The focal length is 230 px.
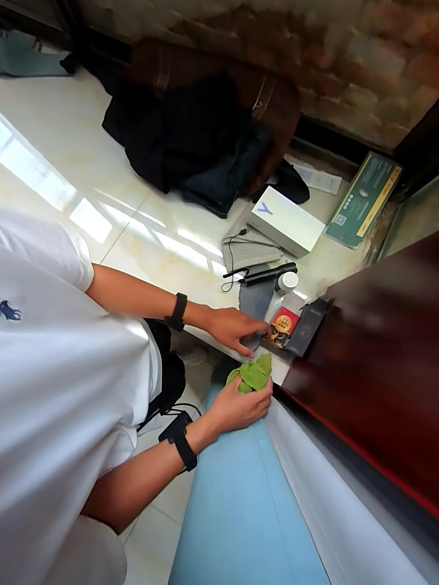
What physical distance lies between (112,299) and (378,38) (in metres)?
1.08

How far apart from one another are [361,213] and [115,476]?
2.673ft

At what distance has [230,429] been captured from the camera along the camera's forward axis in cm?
47.4

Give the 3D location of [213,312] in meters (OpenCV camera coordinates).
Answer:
(-0.013, 0.045, 0.513)

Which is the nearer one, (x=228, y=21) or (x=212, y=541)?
(x=212, y=541)

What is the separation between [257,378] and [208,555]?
0.989ft

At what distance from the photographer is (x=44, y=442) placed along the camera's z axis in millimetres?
227

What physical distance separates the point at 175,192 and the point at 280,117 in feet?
1.15

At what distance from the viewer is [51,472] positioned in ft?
0.73

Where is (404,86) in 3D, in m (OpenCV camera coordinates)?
(0.591, -0.660, 0.736)

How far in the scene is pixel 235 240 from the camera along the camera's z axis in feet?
2.10

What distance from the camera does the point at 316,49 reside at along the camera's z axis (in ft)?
2.52

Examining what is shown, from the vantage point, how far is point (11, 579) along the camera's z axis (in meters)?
0.17

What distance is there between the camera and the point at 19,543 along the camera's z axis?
182 mm

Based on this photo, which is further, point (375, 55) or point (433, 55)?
point (375, 55)

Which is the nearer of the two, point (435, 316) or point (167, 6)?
point (435, 316)

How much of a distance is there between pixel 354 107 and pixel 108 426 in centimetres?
121.8

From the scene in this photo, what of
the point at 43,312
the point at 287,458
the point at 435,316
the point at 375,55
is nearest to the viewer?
the point at 43,312

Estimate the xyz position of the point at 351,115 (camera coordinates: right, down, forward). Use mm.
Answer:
(503, -674, 878)

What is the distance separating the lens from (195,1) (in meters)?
0.85

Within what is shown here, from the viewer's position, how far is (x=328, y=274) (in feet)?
2.13

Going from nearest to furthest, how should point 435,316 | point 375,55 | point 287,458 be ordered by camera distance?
point 287,458
point 435,316
point 375,55
